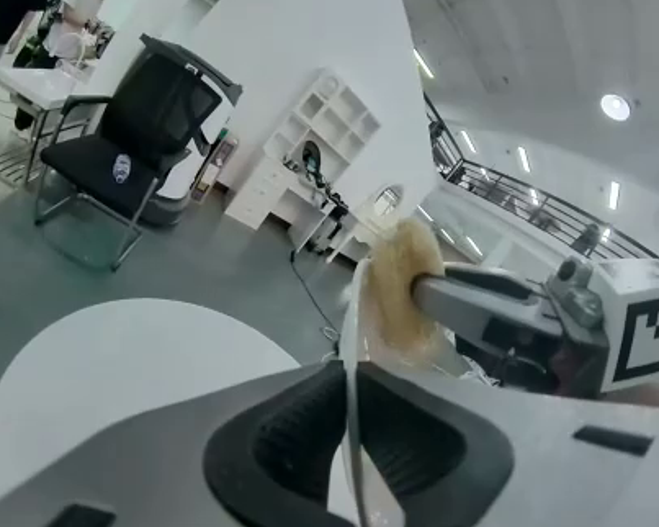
What's the as-the-crow-flies distance from point column 208, row 339 to point column 345, row 193, in feet? Return JSON. Answer: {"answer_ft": 10.3}
what is distance between the scrubber near column 401, row 298 and point column 342, row 77
Measure in feet. Return JSON. Answer: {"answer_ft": 9.6}
